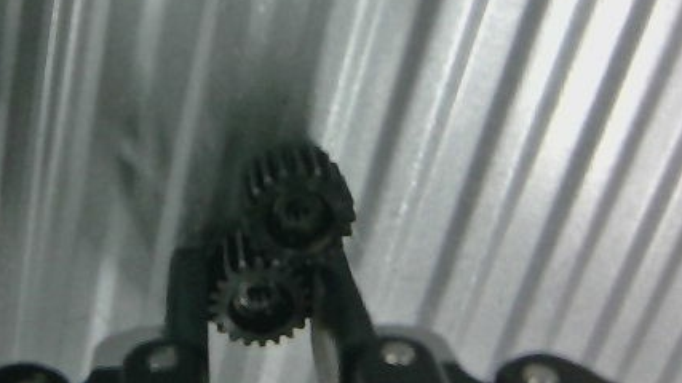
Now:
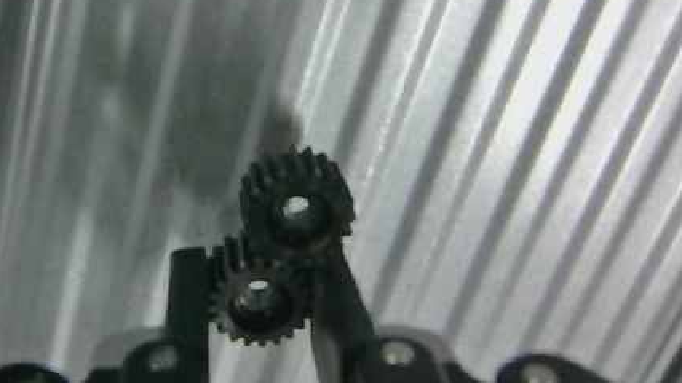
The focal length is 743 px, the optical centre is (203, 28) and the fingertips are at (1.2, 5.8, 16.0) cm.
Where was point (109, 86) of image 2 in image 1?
[129, 128]
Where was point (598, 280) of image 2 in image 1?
[651, 314]
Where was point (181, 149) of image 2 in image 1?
[205, 189]
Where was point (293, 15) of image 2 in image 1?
[316, 48]
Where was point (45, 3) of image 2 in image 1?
[61, 45]
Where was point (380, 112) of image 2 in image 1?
[412, 146]
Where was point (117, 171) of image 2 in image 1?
[139, 213]
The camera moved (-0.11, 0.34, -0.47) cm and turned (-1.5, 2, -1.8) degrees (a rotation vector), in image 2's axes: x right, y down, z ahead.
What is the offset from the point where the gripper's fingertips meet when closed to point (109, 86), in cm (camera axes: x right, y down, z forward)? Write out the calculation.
Same point in image 1: (129, 128)
Lens distortion: small
With the camera's turn undone = (129, 128) rotated by (1.5, -2, 1.8) degrees = (100, 106)
Shift in y = 106 - 86 = 20 px
Pixels from centre = 106 - 28 = 78 px
Depth = (focal length × move down - pixels from centre × move ahead) / shift = (743 × 0.34 - 78 × (-0.47)) / 20 = (252.62 - (-36.66)) / 20 = 289.28 / 20 = 14.5 cm
Right of the camera = (x - centre x) × depth / focal length = (109 - 203) × 14.5 / 743 = -1.8 cm
Down from the camera = (y - centre y) × depth / focal length = (86 - 28) × 14.5 / 743 = 1.1 cm
From the fingertips = (right, down, depth) - fingertips = (-1.8, 1.1, 14.5) - (1.2, 5.8, 16.0) = (-3.0, -4.7, -1.5) cm
Would closing now pinch that exact spot? no
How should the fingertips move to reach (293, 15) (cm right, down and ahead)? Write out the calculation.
Same point in image 1: (316, 48)
Lens distortion: small
With the camera's turn undone = (316, 48) rotated by (1.5, -2, 1.8) degrees = (289, 32)
Shift in y = 32 - 15 = 17 px
Pixels from centre = 32 - 28 = 4 px
Depth = (focal length × move down - pixels from centre × move ahead) / shift = (743 × 0.34 - 4 × (-0.47)) / 17 = (252.62 - (-1.88)) / 17 = 254.5 / 17 = 15.0 cm
Right of the camera = (x - centre x) × depth / focal length = (293 - 203) × 15.0 / 743 = 1.8 cm
Down from the camera = (y - centre y) × depth / focal length = (15 - 28) × 15.0 / 743 = -0.3 cm
From the fingertips = (right, down, depth) - fingertips = (1.8, -0.3, 15.0) - (1.2, 5.8, 16.0) = (0.6, -6.1, -1.0) cm
Would closing now pinch that exact spot? no
